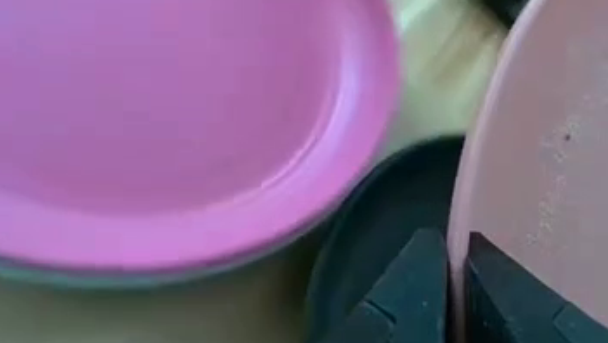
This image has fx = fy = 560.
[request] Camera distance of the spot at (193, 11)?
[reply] 224 mm.
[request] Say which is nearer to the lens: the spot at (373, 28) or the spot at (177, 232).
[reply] The spot at (177, 232).
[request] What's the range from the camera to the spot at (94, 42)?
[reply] 204 mm.
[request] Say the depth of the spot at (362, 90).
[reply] 217 mm.
